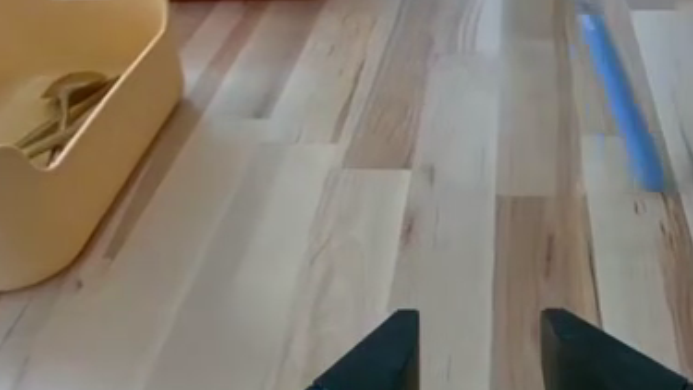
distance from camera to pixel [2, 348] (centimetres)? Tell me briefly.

Roughly 27.1 cm from the viewpoint.

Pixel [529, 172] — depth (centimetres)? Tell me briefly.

29.9 cm or so.

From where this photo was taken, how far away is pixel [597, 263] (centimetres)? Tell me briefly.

It's roughly 24.9 cm from the lens.

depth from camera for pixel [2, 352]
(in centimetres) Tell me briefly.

About 27.0 cm from the camera.

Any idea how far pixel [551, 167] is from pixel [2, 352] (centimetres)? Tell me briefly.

My estimate is 26.4 cm.

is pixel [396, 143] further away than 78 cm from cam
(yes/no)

No

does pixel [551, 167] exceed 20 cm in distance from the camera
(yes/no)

Yes

